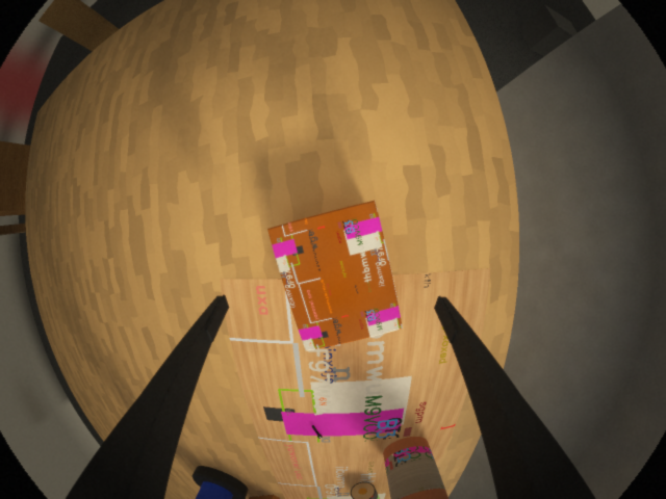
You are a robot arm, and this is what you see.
1. In this picture, how far from the camera is the bottle @ (412, 470), in cm?
14.2 cm
2. Camera-to-box @ (337, 276) range, in cm?
12.4 cm
3. Given 9 cm, is pixel (484, 253) nearer the camera than that? True or false?
False
